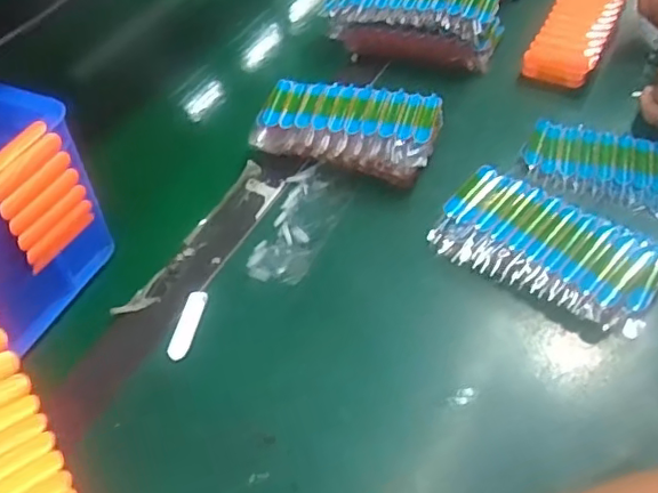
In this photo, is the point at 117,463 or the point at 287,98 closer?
the point at 117,463

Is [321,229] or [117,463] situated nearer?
[117,463]

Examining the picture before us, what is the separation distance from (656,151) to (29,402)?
0.530 m

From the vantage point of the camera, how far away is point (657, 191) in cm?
56.2

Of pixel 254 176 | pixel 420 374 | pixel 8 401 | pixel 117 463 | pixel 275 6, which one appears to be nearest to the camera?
pixel 8 401

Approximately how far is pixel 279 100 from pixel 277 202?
10.5 centimetres

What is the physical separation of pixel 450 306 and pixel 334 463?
0.488 feet

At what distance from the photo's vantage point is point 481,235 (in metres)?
0.523

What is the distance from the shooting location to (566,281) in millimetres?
484

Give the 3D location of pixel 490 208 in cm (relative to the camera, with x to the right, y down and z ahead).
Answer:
(13.0, -3.1, 53.4)

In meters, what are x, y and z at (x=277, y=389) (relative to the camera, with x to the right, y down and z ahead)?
(-0.036, 0.101, 0.468)

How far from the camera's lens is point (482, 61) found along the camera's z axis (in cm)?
69.5

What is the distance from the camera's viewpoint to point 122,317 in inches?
20.44

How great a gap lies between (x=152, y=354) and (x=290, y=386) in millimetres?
106

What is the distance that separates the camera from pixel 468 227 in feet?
1.741

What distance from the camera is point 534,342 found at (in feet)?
1.570

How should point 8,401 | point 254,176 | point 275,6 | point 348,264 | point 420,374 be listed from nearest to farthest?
point 8,401 < point 420,374 < point 348,264 < point 254,176 < point 275,6

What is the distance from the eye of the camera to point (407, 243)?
545 mm

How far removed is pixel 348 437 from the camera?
0.457m

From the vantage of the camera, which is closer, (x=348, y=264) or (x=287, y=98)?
(x=348, y=264)

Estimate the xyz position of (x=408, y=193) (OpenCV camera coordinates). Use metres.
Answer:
(0.069, -0.046, 0.574)

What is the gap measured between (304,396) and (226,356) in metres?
0.065

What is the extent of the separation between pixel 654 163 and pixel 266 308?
35.8cm
